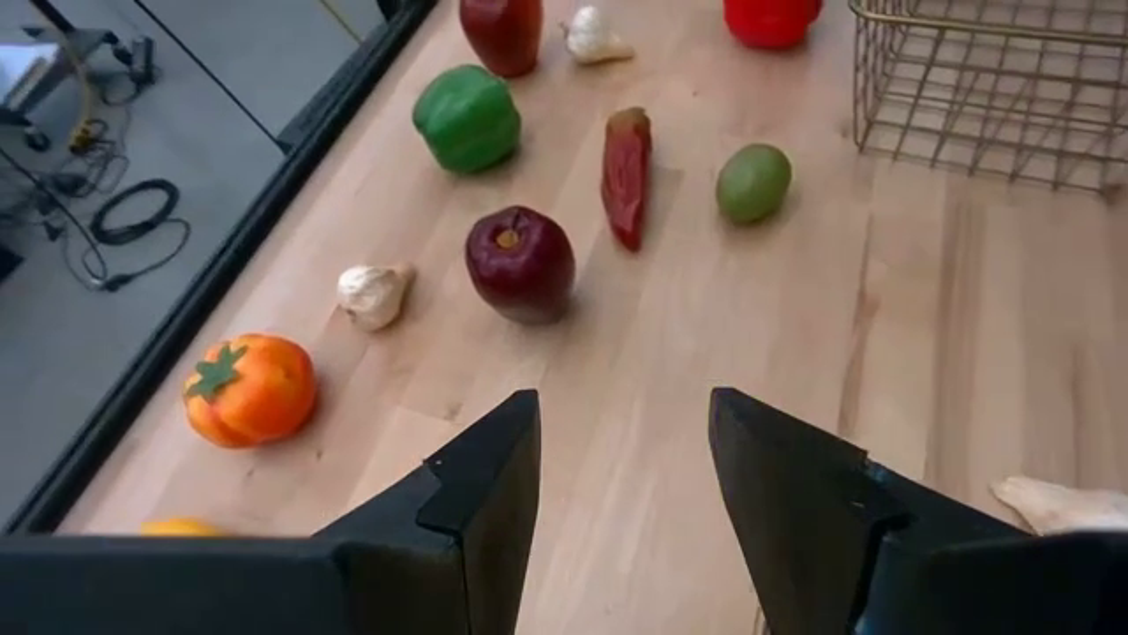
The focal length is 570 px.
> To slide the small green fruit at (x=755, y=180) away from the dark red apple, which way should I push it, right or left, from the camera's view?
Right
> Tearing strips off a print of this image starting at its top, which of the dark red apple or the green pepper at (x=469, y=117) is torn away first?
The green pepper
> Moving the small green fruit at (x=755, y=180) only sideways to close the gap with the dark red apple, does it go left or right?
Left
